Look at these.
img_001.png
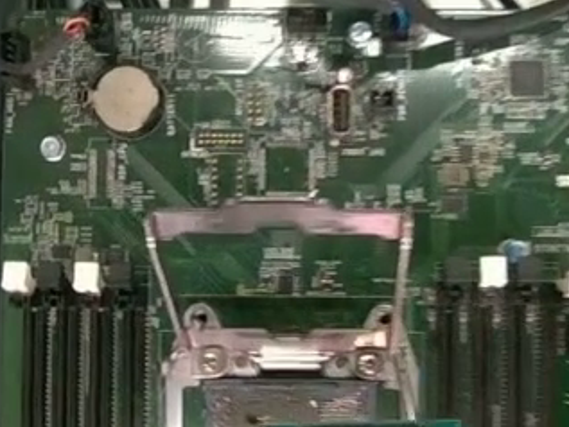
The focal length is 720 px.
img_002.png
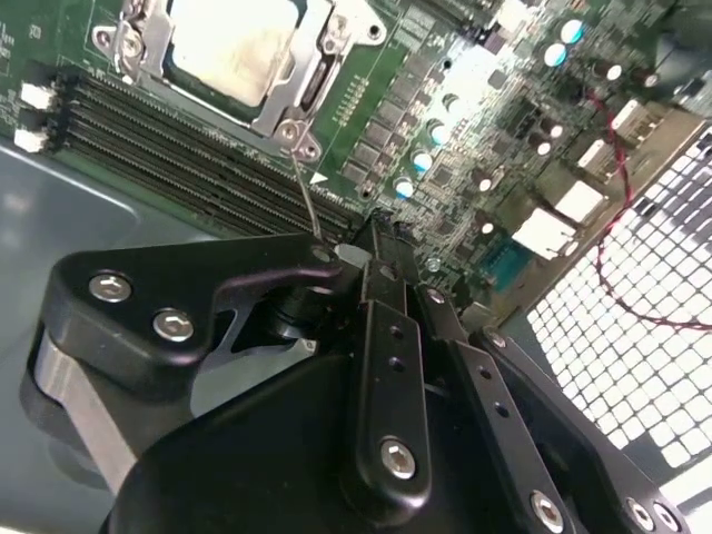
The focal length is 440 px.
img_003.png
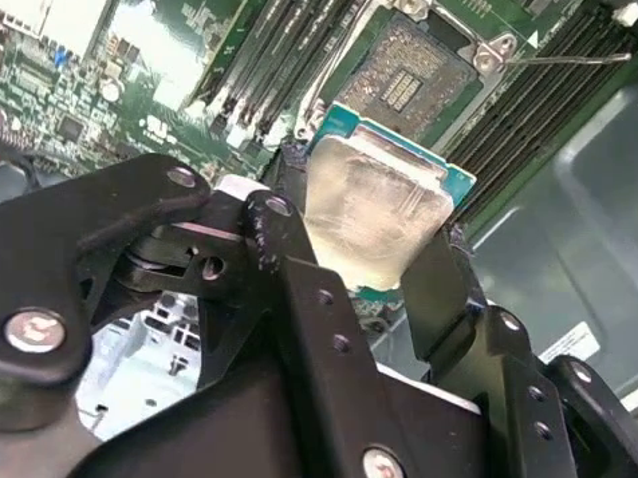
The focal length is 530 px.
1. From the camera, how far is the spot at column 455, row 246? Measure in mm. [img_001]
214
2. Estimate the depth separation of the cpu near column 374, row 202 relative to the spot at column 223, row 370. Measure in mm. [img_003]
48
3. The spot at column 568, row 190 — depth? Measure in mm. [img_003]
265
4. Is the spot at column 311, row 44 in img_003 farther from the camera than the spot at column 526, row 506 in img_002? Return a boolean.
True
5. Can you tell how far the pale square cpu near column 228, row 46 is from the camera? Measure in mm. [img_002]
170
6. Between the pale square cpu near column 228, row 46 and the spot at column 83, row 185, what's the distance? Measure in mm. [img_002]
96
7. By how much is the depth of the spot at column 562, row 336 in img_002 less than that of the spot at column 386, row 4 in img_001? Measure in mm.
58
